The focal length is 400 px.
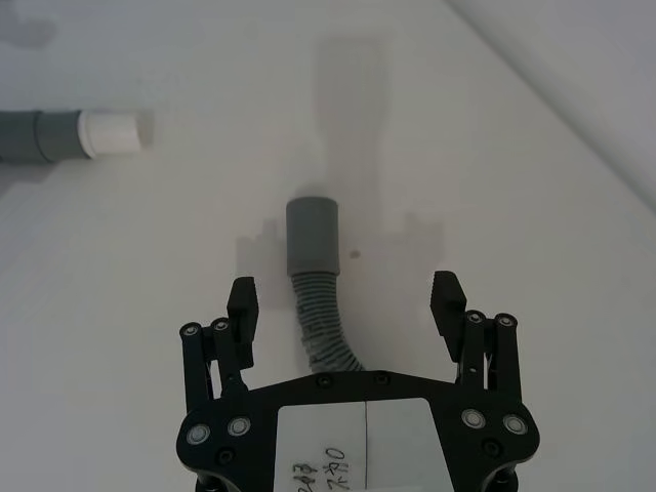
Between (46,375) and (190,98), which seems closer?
(46,375)

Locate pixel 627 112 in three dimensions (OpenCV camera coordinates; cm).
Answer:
(17.8, -8.0, 23.8)

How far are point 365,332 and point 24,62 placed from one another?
0.924ft

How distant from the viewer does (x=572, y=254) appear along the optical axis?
0.239m

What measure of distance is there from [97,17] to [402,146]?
0.230 meters

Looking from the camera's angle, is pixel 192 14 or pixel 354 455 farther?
pixel 192 14

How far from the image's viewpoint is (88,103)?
257 mm

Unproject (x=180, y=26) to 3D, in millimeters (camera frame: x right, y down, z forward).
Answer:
(-106, -156, 283)

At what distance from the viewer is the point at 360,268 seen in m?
0.232

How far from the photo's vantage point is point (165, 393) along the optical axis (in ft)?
0.666

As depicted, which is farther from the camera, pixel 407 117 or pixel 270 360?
pixel 407 117

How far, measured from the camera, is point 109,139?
0.773 feet

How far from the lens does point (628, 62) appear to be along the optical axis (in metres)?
0.230

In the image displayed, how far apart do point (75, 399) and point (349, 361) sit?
5.43 inches

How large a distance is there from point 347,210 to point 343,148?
0.044 meters

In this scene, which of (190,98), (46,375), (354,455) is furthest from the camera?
(190,98)

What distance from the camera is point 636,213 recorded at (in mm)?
248

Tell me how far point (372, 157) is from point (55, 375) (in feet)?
0.699

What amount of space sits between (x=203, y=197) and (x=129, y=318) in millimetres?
79

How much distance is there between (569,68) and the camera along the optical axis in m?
0.250

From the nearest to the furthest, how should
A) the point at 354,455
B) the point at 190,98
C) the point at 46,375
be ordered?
1. the point at 354,455
2. the point at 46,375
3. the point at 190,98

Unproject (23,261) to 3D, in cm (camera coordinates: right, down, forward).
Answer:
(-16.6, 0.9, 21.6)

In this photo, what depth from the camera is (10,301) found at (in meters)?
0.210
